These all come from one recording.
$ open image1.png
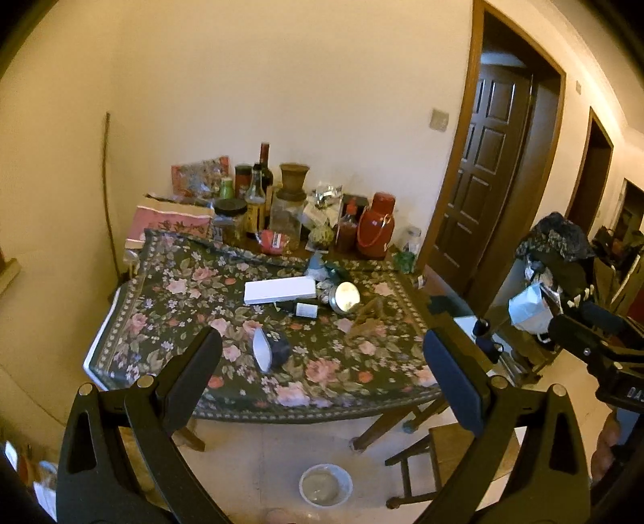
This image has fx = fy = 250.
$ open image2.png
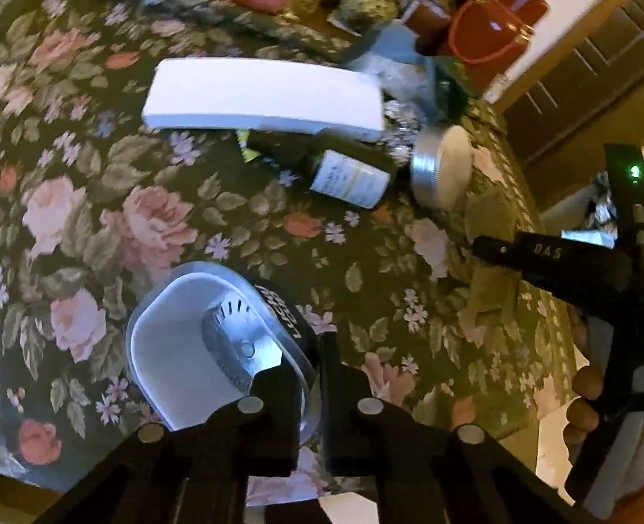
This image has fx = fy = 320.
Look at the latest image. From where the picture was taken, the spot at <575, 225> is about 132 centimetres away.
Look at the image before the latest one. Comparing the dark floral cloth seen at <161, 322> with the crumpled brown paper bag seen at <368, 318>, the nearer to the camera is the dark floral cloth.
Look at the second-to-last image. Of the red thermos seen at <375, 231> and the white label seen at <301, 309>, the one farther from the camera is the red thermos.
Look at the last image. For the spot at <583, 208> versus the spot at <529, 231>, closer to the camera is the spot at <529, 231>.
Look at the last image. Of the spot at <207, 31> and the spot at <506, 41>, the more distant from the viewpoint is the spot at <506, 41>.
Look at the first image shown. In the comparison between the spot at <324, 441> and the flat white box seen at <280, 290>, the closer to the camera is the flat white box seen at <280, 290>.
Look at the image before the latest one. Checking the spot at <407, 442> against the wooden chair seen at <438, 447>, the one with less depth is the wooden chair seen at <438, 447>.
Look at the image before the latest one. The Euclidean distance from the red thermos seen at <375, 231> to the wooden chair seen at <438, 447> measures 65 centimetres.
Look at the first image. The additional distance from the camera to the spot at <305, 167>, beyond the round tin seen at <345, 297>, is 13 centimetres.
